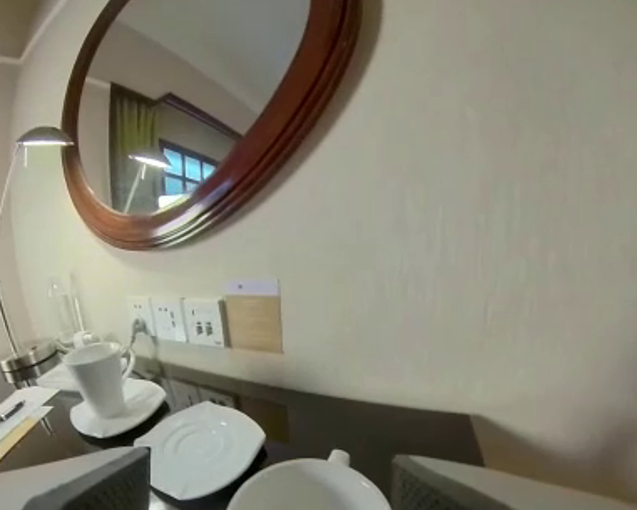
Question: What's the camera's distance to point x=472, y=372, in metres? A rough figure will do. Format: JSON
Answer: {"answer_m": 0.29}

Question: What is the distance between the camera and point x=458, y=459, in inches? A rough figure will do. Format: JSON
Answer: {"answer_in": 8}

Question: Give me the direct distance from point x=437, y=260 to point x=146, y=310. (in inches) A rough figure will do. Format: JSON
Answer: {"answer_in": 21}

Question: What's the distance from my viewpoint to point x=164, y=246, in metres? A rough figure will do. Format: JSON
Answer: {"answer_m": 0.42}

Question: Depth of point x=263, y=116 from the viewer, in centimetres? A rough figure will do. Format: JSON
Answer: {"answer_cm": 34}

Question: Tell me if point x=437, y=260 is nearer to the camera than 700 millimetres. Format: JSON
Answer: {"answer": true}

